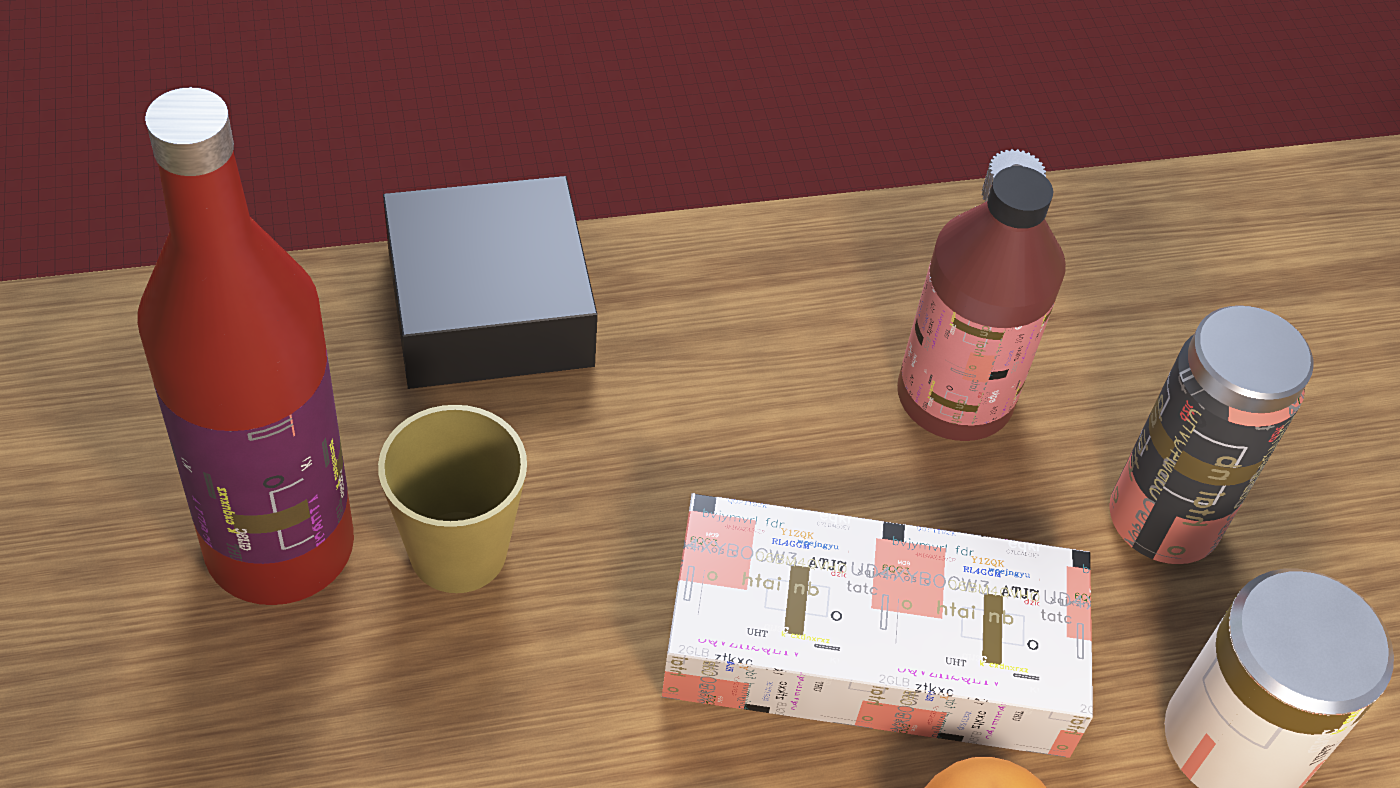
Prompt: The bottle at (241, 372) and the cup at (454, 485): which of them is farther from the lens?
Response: the cup

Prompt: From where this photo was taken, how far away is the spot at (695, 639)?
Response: ~828 mm

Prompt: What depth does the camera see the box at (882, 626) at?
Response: ~840 mm

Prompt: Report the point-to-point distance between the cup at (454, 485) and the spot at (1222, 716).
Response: ~391 mm

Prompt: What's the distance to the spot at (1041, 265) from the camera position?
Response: ~872 mm

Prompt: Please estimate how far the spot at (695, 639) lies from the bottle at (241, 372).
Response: ~249 mm

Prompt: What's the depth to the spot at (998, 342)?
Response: ~897 mm

